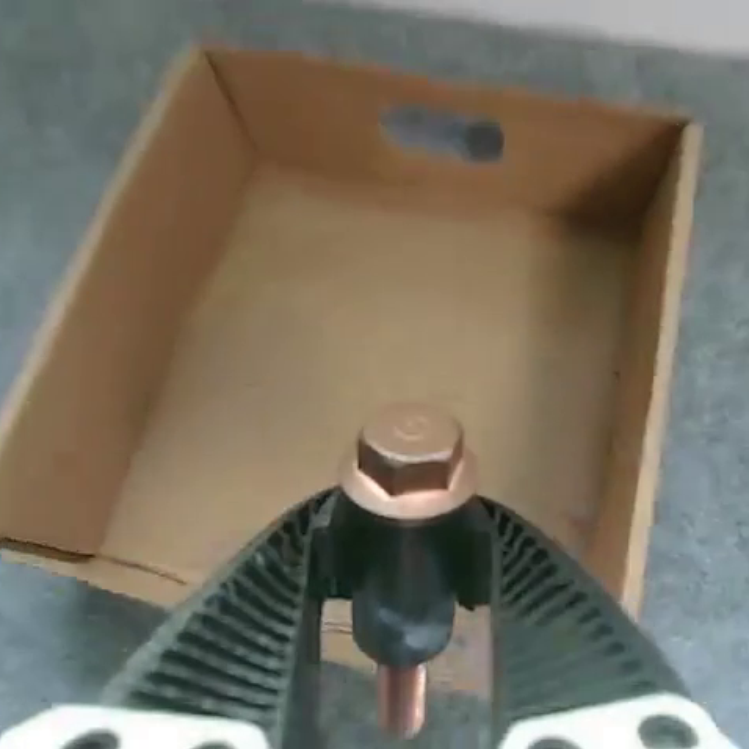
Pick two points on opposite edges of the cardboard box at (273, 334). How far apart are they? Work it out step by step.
Real size ≈ 19.2 cm
Endpoints: (53, 303), (667, 391)
Size in pixels = √((667 − 53)² + (391 − 303)²) = 620 px
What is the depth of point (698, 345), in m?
0.283
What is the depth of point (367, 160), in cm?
30.7
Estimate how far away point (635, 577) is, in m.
0.188
